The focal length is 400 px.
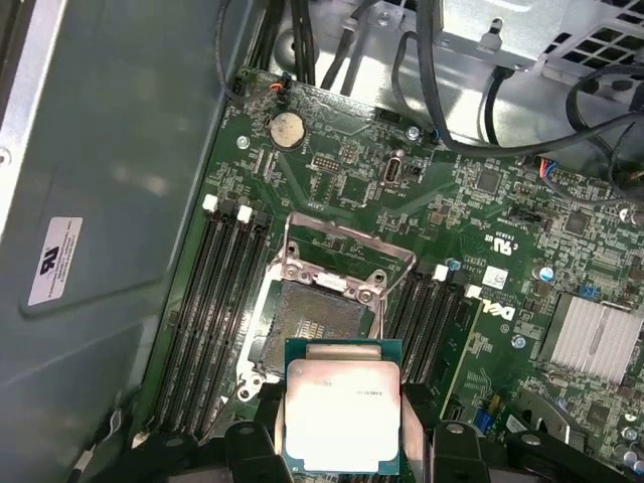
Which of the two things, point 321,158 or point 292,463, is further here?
point 321,158

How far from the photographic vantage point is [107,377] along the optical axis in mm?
211

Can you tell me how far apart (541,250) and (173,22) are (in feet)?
0.757

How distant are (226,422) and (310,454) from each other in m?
0.124

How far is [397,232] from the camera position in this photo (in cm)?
24.3

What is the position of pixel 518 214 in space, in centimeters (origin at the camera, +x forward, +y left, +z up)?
(23.7, -11.8, 1.9)

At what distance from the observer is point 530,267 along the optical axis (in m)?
0.242

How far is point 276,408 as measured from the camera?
12.6 cm

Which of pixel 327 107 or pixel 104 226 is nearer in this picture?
pixel 104 226

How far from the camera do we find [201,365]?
0.248 meters

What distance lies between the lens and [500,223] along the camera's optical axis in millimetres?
242

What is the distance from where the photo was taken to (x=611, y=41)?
0.214 m

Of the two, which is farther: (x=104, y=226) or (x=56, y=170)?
(x=104, y=226)

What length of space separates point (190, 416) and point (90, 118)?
0.193 m

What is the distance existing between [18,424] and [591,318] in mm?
286

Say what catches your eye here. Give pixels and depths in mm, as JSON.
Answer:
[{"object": "socket", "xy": [313, 323], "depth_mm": 243}, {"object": "motherboard", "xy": [343, 191], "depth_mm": 243}]

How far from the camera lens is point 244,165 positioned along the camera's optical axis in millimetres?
244

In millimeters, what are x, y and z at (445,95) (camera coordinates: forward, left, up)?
(252, -78, 96)
